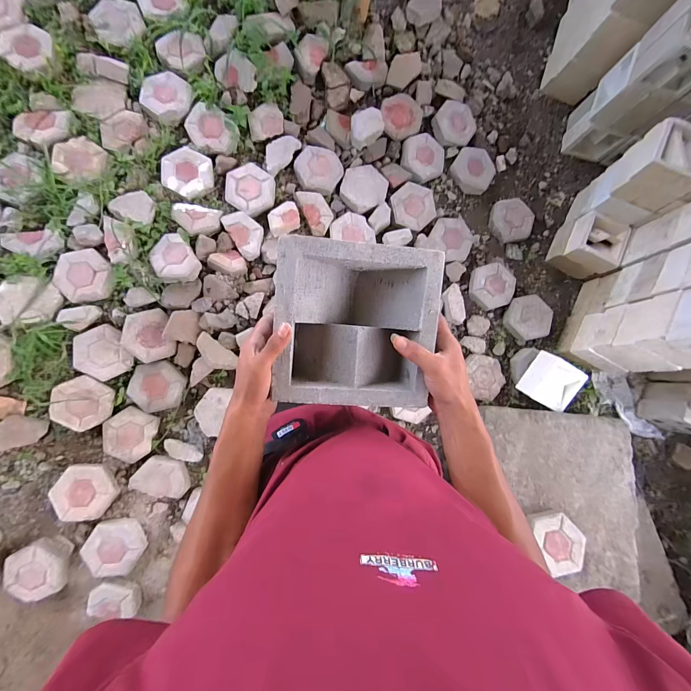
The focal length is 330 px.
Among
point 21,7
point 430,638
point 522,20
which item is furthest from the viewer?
point 522,20

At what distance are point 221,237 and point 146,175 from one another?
1.287 ft

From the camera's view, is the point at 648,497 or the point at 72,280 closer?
the point at 72,280

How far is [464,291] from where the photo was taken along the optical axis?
1.522 metres

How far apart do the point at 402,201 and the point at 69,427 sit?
1.637m

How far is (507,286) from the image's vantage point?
149.3 centimetres

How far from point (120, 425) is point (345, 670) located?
1.463m

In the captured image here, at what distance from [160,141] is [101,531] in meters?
1.590

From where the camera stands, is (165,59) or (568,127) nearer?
(165,59)

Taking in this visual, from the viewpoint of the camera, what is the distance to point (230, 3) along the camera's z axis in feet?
4.721

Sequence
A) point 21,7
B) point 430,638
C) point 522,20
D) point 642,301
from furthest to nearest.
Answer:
point 522,20, point 21,7, point 642,301, point 430,638

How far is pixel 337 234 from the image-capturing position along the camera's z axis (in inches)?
56.69

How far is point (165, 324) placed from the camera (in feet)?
4.292

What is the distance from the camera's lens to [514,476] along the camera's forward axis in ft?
4.306

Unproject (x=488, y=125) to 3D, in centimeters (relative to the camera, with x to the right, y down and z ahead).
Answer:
(69.4, -107.1, 158.7)

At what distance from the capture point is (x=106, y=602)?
125.6cm

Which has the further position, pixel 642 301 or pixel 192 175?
pixel 192 175

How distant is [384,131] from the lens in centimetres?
145.4

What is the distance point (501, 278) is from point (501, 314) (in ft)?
0.547

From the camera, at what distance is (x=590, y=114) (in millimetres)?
1440

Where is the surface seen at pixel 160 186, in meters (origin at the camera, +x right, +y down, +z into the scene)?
(-0.771, -0.664, 1.366)

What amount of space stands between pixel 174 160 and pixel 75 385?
38.67 inches

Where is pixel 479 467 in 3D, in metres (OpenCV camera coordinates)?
(0.162, 0.148, 0.396)
